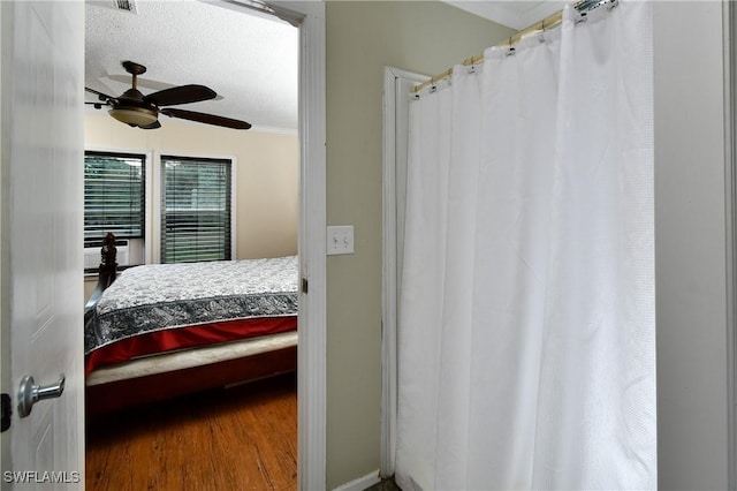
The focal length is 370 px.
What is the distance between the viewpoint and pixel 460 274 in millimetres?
1356

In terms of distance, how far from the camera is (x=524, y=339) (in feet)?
3.67

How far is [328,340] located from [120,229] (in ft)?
13.1

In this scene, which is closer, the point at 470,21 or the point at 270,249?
the point at 470,21

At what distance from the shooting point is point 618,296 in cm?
88

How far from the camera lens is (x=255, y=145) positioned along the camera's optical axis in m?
5.03

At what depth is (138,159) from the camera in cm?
441

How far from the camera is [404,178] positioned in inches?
65.0

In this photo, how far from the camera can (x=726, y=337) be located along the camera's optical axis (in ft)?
1.63

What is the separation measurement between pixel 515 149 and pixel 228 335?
2.22m

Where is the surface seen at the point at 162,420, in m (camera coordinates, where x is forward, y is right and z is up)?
(2.42, -1.34, -1.14)

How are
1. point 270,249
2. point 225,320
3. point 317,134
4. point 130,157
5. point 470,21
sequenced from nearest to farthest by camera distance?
point 317,134 → point 470,21 → point 225,320 → point 130,157 → point 270,249

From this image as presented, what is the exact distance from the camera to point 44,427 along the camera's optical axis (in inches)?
31.9

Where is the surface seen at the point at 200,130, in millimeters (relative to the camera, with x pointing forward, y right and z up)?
(4711, -2135, 1460)

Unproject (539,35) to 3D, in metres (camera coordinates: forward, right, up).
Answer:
(1.06, 0.49, 0.60)

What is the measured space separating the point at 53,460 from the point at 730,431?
1.33 metres

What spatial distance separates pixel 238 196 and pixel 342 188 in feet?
12.6

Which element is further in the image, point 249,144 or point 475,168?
point 249,144

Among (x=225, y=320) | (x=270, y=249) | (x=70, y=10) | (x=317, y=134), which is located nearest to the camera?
(x=70, y=10)

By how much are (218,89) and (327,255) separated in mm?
2735

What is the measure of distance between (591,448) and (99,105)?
3123mm

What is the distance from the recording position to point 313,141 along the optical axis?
1436 mm

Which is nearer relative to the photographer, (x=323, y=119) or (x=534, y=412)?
(x=534, y=412)
